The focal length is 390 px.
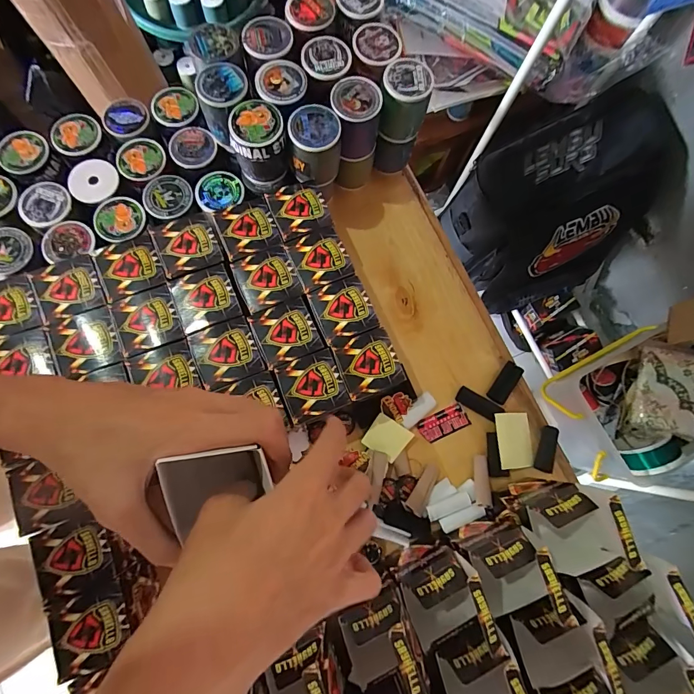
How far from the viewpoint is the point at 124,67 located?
2.524 feet

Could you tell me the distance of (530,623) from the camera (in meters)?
0.346

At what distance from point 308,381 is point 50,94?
3.979ft

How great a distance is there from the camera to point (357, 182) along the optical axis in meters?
0.520

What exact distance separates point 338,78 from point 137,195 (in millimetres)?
262

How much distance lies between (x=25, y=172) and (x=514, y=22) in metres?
0.863

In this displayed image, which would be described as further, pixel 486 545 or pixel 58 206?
pixel 58 206

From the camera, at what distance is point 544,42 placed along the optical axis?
0.711 metres

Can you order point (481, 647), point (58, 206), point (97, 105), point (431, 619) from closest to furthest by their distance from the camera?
point (481, 647)
point (431, 619)
point (58, 206)
point (97, 105)

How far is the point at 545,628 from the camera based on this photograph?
13.46 inches

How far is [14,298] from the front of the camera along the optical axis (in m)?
0.393

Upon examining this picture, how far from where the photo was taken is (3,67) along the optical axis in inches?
42.18

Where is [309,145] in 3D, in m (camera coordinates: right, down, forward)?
(-0.038, -0.205, 0.400)

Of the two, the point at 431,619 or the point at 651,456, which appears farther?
the point at 651,456

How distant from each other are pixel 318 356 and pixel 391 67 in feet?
1.050

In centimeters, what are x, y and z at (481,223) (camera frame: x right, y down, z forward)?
(31.7, -29.1, 92.8)

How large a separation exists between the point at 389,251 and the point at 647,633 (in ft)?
1.538

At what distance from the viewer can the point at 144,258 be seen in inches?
16.07

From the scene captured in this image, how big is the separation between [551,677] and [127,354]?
0.483m

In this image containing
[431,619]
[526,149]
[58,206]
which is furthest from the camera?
[526,149]

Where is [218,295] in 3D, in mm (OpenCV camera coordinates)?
(-133, -54, 407)

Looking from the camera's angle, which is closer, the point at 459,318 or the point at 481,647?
the point at 481,647

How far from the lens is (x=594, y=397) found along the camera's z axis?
3.525 ft
